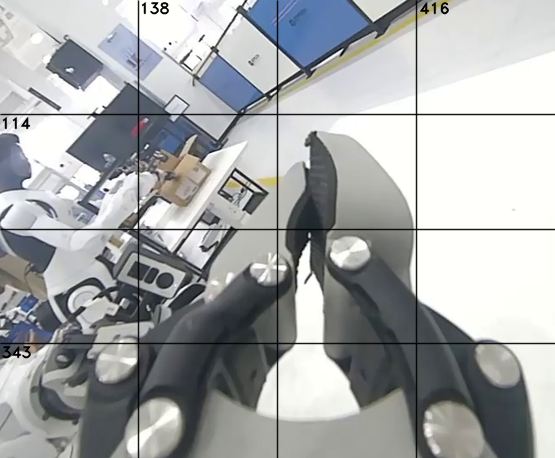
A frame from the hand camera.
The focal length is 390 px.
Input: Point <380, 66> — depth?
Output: 2.7 m
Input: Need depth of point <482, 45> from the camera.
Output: 1.7 m
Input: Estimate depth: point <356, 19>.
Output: 3.1 m
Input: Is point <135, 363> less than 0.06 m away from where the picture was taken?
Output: No
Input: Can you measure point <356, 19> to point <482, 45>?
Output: 1.7 m
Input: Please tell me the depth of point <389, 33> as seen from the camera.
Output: 2.9 m
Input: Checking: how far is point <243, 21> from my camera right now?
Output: 3.9 m
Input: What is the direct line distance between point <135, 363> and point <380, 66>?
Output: 3.0 m
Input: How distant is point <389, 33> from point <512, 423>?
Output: 3.4 m
